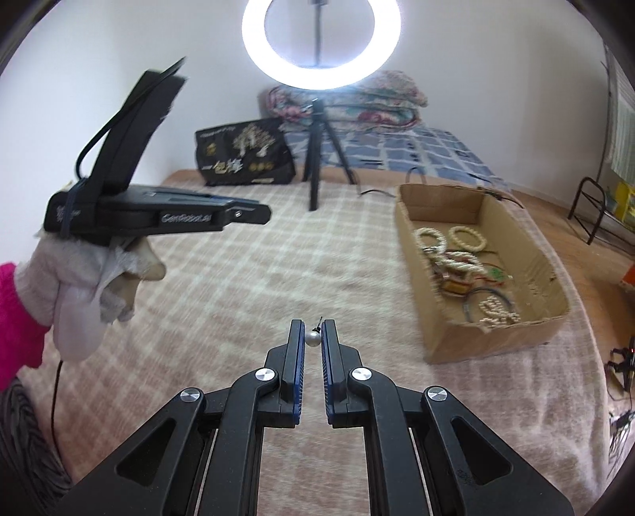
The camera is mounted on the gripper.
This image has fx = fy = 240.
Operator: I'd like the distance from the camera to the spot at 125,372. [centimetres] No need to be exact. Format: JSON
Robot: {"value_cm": 19}
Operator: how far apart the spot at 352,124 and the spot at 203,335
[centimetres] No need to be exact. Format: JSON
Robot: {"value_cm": 109}
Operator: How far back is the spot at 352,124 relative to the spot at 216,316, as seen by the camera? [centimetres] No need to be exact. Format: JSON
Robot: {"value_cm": 75}
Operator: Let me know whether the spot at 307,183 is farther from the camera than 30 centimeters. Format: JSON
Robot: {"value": true}
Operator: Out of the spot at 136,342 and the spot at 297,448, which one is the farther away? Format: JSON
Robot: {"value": "spot at 136,342"}
